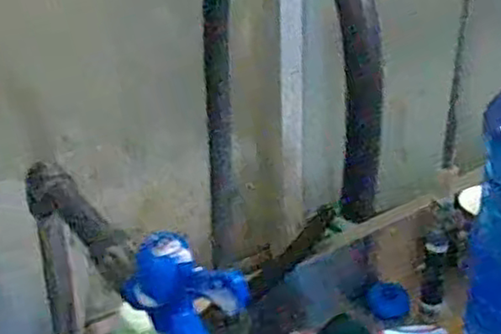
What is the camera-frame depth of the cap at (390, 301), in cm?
81.7
